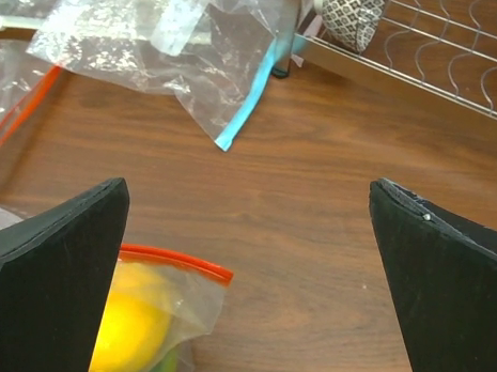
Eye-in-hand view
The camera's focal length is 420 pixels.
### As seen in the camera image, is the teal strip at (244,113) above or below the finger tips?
above

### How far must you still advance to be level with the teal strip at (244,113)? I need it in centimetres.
24.7 centimetres

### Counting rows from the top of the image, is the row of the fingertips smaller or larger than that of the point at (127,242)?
smaller

